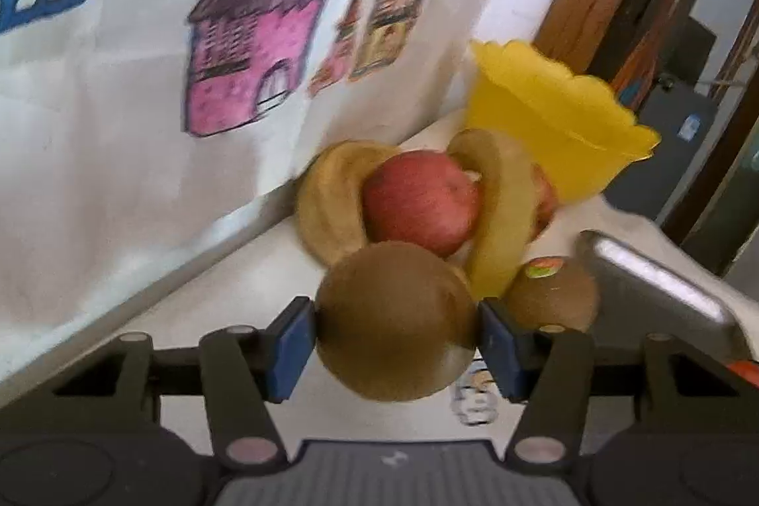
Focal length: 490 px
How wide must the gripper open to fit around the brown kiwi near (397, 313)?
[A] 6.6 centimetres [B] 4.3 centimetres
[B] 4.3 centimetres
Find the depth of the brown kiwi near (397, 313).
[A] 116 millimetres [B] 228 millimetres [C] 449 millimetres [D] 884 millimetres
[A] 116 millimetres
